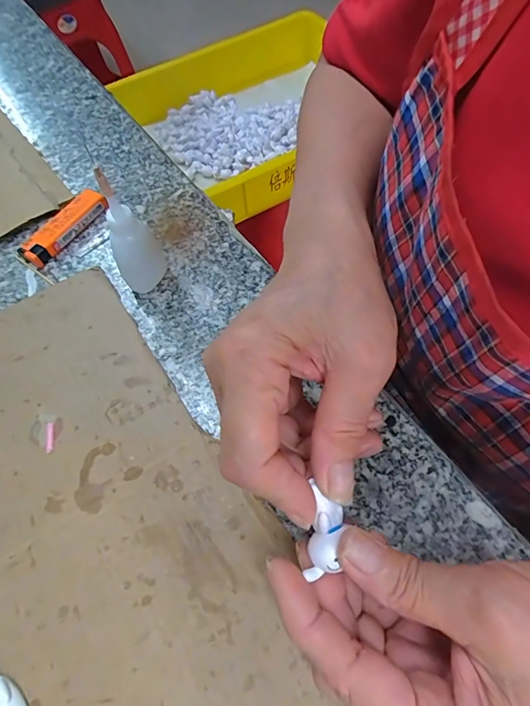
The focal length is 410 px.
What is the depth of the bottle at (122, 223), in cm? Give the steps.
Edges: (94, 163), (147, 293)
True span ≈ 9.1 cm
Apparent span = √((147 - 94)² + (293 - 163)²) = 140 px
Distance = focal length · true span / apparent span = 410 · 9.1 / 140 = 26.6 cm
